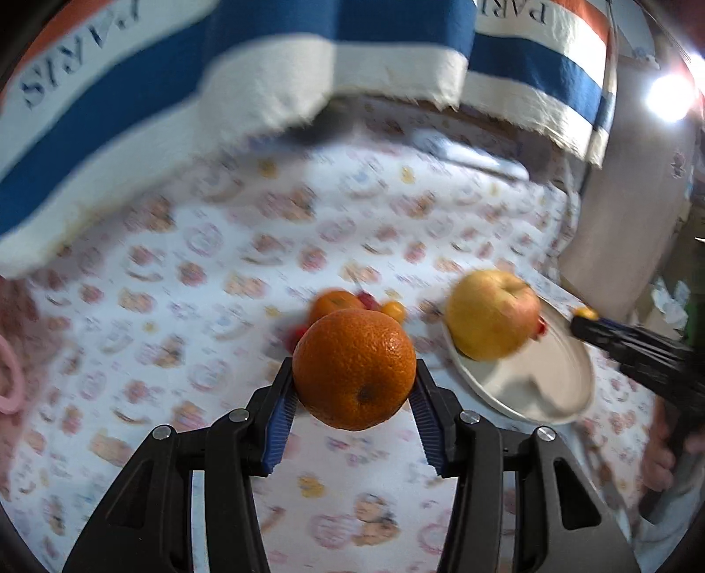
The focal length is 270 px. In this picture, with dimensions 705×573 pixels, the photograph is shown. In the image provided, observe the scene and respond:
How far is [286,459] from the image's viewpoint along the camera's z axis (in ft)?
0.504

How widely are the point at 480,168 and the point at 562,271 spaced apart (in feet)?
1.078

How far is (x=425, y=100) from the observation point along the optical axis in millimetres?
158

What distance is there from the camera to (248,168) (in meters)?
0.201

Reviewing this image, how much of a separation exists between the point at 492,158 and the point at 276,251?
27.7cm

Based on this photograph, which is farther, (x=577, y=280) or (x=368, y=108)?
(x=577, y=280)

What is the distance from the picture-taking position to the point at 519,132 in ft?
1.053

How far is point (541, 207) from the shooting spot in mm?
343

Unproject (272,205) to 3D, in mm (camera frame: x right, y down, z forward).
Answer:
(-70, -79, 226)

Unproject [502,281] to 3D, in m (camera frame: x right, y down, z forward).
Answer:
(0.132, -0.011, 0.209)

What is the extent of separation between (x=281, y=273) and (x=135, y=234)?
0.163m

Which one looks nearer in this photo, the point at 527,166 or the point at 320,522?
the point at 320,522

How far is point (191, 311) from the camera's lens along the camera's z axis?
245mm

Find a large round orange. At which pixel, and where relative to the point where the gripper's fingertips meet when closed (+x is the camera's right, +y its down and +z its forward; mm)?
(354, 368), offset (2, -9, -41)

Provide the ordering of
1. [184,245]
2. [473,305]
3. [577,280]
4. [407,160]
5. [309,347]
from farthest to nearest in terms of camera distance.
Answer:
[577,280], [407,160], [184,245], [473,305], [309,347]

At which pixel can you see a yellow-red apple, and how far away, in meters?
(491, 312), 0.188 meters

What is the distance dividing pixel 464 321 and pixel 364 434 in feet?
0.386

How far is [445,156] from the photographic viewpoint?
10.28 inches

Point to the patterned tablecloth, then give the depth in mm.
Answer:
(220,247), 236 mm

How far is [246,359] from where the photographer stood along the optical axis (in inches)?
8.39
